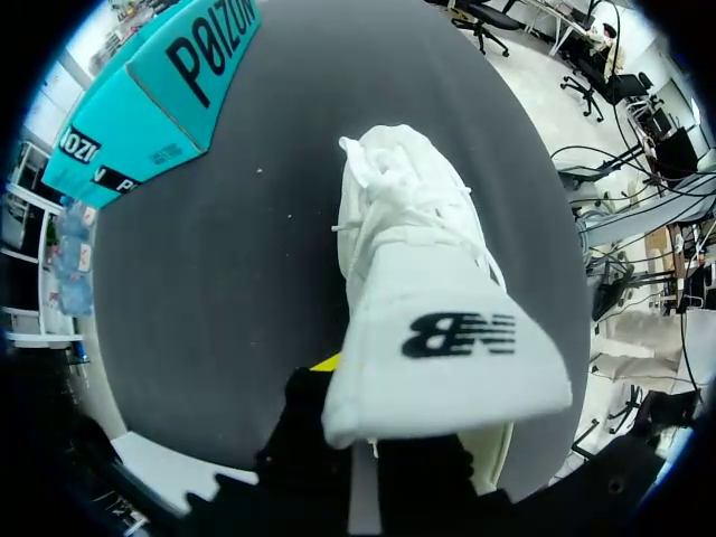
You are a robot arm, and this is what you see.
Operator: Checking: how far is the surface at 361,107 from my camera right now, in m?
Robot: Somewhere near 0.212 metres.
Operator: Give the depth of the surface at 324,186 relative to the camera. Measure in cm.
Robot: Looks like 19.8 centimetres.
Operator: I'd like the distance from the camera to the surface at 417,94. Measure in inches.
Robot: Around 8.6 inches.
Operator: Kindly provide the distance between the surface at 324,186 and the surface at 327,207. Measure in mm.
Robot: 21 millimetres or so.
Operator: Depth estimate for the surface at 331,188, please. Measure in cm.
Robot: Depth: 19.7 centimetres.
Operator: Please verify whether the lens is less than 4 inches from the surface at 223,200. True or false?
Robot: false
